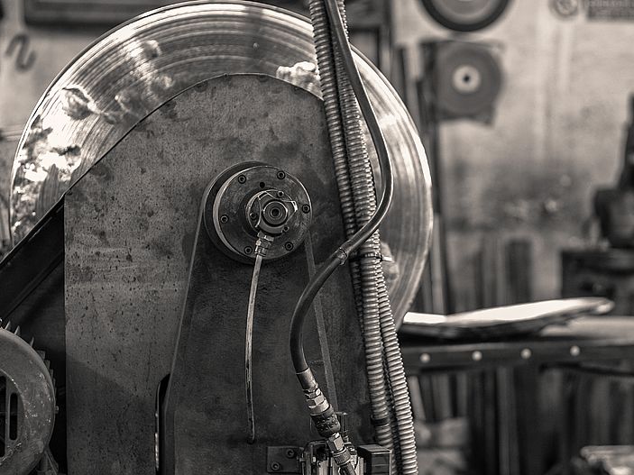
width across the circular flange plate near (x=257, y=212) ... 0.17 m
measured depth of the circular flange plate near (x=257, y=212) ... 2.47 m
